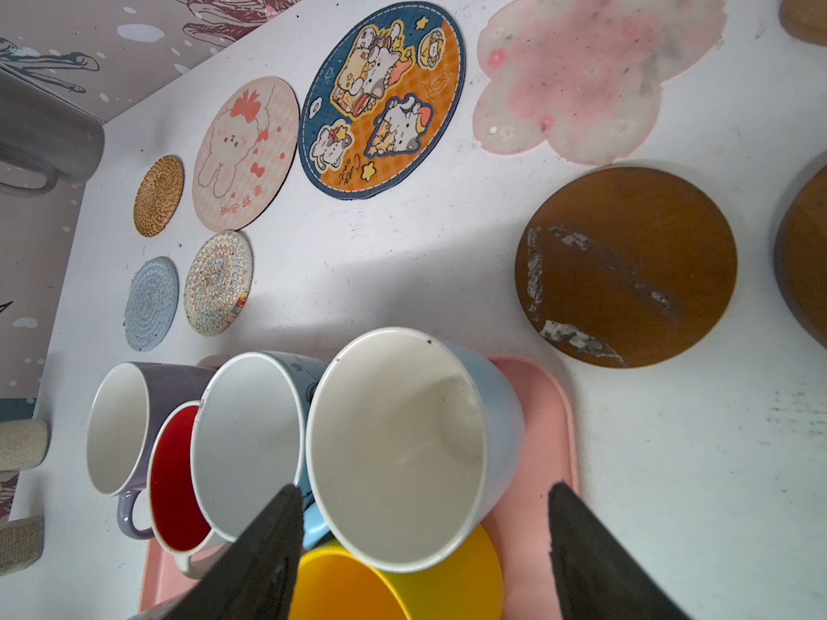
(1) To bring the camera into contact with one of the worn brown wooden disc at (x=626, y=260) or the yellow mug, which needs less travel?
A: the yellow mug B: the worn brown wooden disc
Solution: A
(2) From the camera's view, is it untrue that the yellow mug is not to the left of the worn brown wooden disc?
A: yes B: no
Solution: A
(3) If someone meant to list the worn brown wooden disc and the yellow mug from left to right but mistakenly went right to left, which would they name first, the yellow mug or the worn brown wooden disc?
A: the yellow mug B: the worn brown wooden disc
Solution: B
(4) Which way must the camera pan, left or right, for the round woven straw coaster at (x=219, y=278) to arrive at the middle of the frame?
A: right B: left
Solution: B
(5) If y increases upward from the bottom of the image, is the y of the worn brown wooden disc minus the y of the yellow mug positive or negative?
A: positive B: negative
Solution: A
